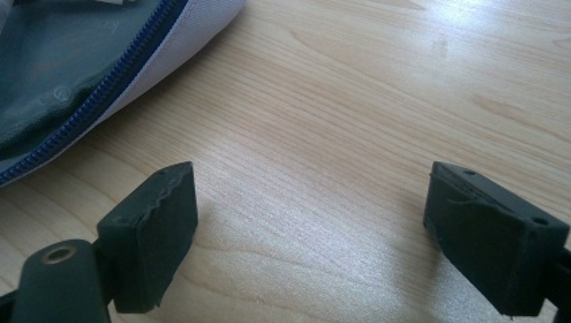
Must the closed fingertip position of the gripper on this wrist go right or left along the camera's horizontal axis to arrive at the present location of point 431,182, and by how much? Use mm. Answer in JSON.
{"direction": "right", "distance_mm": 35}

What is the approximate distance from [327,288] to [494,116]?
101 mm

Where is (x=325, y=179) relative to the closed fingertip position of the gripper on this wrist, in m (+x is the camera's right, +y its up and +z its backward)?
(0.006, 0.000, 0.003)

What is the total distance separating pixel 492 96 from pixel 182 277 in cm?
14.5

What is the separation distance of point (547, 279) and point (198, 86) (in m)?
0.132

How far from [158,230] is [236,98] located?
0.080 m

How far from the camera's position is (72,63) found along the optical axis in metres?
0.125

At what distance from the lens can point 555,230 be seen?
5.8cm

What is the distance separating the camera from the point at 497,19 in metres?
0.153

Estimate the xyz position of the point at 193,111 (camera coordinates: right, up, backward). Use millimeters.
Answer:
(-39, 22, -126)

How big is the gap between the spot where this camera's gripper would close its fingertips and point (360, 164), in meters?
0.021

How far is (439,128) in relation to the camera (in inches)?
4.74

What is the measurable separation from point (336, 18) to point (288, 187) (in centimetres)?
10.1

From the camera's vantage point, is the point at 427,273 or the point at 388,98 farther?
the point at 388,98

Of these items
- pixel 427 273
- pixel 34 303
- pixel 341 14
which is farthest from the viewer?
pixel 341 14

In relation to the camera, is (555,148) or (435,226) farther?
(555,148)

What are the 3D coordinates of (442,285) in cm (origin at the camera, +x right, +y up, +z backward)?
(5.0, -3.9, -9.2)

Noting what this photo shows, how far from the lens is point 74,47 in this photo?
0.431ft

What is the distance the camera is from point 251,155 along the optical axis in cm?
11.5

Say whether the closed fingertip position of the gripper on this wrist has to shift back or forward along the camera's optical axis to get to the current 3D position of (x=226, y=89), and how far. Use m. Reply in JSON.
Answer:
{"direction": "forward", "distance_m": 0.019}

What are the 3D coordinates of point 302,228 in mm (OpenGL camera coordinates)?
(6, -23, -101)

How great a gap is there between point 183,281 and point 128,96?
67mm

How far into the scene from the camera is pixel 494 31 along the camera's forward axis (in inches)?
5.84

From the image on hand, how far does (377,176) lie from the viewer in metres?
0.110

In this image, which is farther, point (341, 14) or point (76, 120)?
point (341, 14)

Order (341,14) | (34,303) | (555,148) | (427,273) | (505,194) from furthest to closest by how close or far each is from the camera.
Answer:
(341,14) → (555,148) → (427,273) → (505,194) → (34,303)

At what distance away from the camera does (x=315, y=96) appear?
12.9 centimetres
